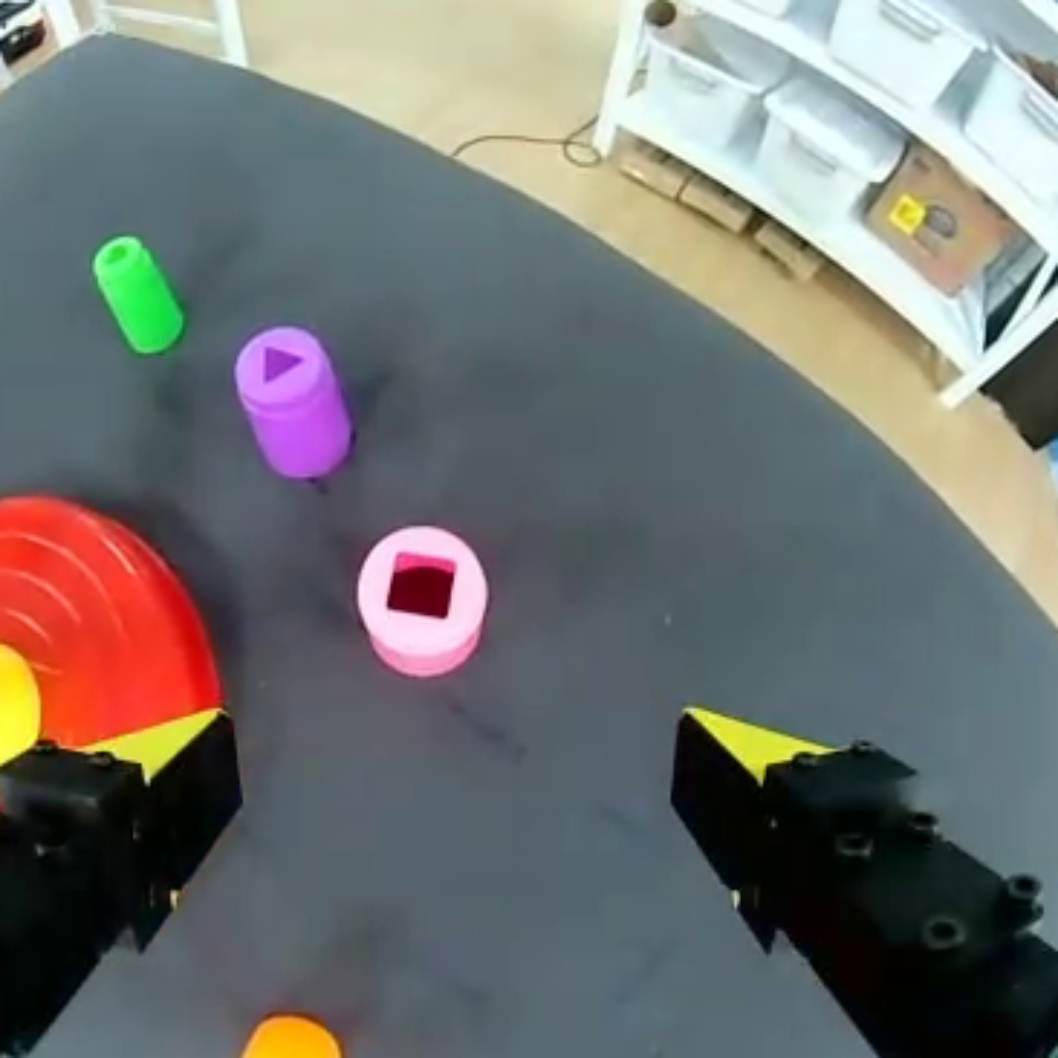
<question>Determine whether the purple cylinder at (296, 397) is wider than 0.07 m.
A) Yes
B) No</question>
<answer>B) No</answer>
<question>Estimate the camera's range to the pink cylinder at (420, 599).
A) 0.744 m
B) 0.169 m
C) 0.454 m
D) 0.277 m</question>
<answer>B) 0.169 m</answer>
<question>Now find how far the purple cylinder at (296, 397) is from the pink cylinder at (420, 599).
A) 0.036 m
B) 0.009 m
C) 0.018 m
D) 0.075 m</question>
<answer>D) 0.075 m</answer>
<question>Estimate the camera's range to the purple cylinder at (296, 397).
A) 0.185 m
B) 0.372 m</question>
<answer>A) 0.185 m</answer>
